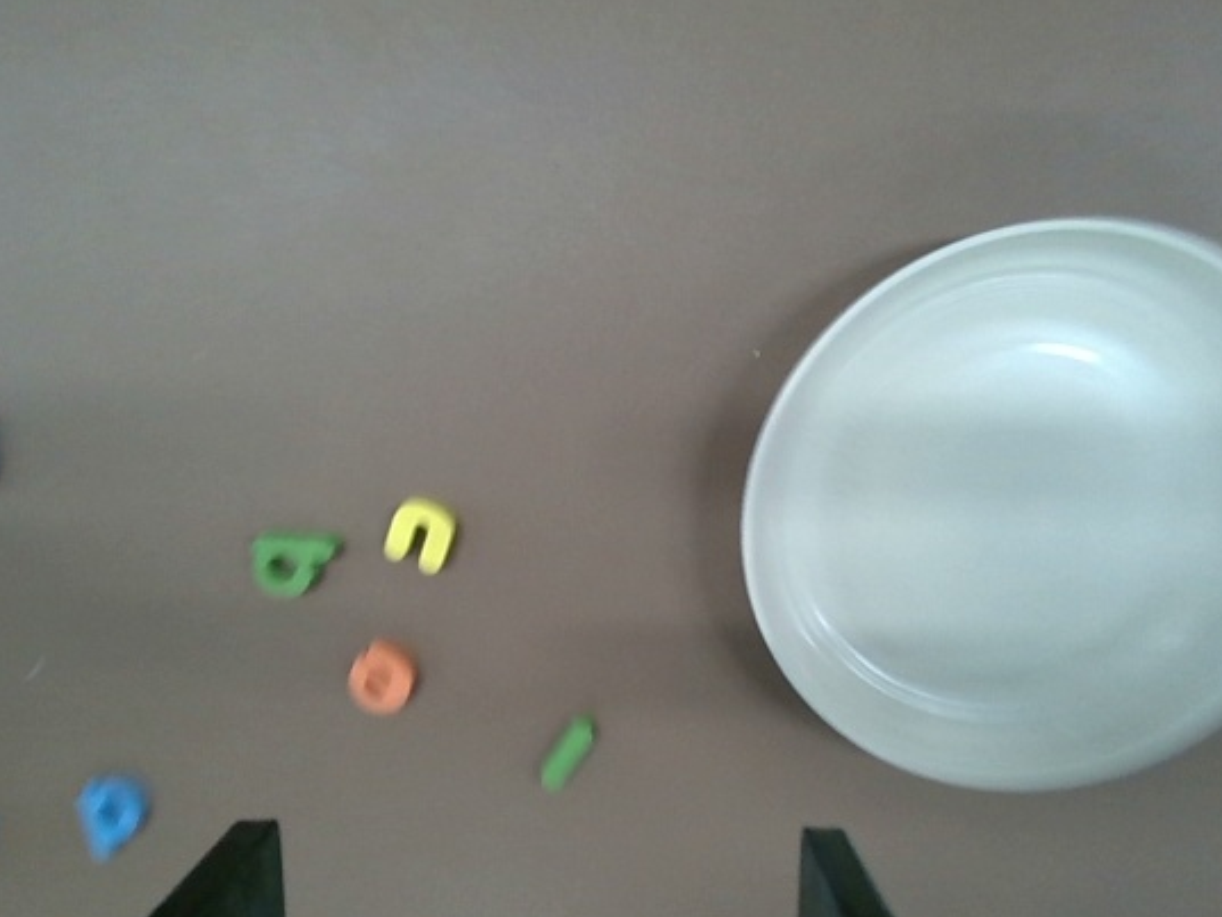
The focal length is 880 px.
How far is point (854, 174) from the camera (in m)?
0.295
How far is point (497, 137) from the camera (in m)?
0.302
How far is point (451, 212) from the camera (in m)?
0.310
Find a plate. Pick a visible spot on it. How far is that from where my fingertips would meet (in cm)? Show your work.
Where the fingertips would meet: pixel (548, 847), depth ≈ 16.4 cm
Plate: pixel (1038, 494), depth ≈ 31.4 cm
Forward = object depth - fingertip depth = 31.4 - 16.4 = 15.0 cm
Right of the fingertips ≈ 16.6 cm
Down from the fingertips ≈ -7.1 cm
Total distance = √(forward² + right² + down²) = √(15.0² + 16.6² + (-7.1)²) = 23.5 cm
